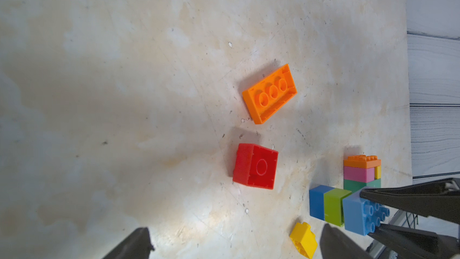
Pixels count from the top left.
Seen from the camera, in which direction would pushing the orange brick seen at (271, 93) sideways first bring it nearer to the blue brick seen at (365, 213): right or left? right
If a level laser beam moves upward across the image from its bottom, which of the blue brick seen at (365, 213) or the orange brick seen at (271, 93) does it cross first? the blue brick
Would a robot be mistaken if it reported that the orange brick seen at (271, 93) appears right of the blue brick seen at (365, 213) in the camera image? yes
